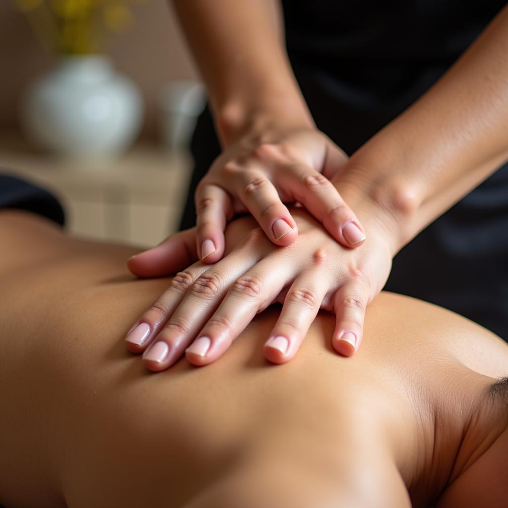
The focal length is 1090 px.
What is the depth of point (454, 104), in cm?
77.6
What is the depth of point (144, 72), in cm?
203.3
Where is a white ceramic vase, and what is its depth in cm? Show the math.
Pixel: (83, 108)
Opposite edges: (23, 109), (142, 108)
Size in the image = √((142 - 23)² + (109 - 108)²) = 119 px
True size ≈ 20.0 cm
Depth = focal length × true size / size in the image = 1090 × 20.0 / 119 = 183.2 cm
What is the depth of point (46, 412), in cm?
65.9
